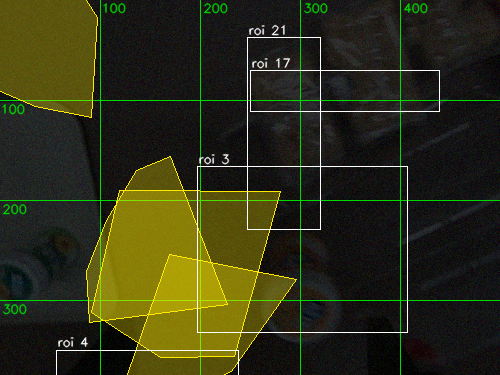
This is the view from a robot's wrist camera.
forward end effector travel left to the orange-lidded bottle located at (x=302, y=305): 123 mm.
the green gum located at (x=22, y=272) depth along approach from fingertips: 230 mm.
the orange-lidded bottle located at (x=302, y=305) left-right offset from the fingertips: Right 25 mm.
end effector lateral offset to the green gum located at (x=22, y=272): Left 248 mm.
